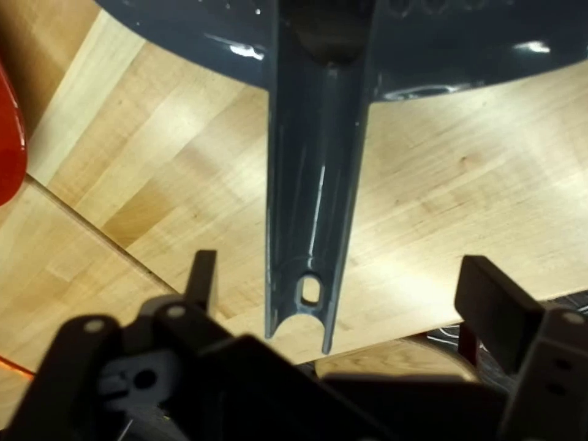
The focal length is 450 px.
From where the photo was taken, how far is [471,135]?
0.710 feet

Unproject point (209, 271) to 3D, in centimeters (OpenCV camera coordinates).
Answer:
(-2.6, 1.6, 13.6)

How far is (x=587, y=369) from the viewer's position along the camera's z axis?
3.70 inches

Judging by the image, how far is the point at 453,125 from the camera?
0.215 m

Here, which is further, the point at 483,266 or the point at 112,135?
the point at 112,135

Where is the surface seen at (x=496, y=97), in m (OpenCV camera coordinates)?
(0.087, -0.053, 0.202)

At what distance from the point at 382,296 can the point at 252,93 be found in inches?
6.43

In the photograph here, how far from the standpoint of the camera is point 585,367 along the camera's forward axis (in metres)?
0.094

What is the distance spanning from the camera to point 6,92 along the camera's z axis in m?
0.245

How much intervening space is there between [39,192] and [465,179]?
1.004ft

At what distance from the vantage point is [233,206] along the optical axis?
0.290 m

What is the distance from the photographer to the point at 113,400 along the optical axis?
0.342 ft

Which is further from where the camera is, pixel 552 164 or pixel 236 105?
pixel 236 105

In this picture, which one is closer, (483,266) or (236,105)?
(483,266)

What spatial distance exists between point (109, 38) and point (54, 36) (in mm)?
36

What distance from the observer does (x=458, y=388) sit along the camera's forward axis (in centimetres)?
9.5

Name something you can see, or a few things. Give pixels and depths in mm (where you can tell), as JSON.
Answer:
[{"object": "handle", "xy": [315, 184]}, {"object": "red plate", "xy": [5, 154], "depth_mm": 288}]

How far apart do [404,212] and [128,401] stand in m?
0.187
